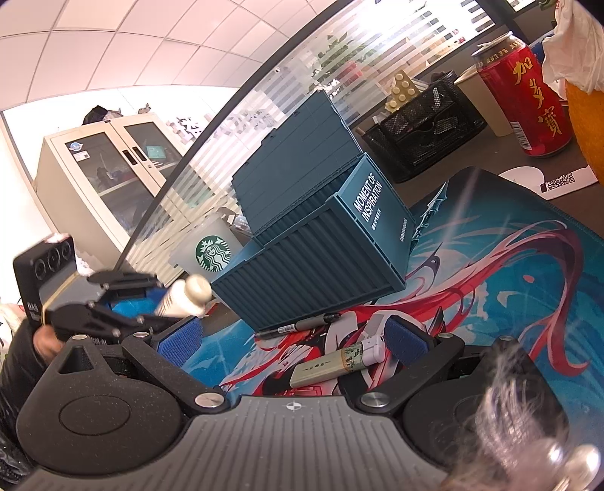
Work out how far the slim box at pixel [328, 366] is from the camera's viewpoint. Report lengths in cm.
Roughly 19.0 cm.
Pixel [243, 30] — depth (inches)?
104.0 in or so.
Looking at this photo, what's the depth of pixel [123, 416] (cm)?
4.3 cm, roughly.
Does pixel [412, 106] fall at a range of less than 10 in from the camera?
nope
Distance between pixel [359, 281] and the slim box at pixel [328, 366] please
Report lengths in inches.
About 3.1 in.
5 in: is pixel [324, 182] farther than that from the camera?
yep
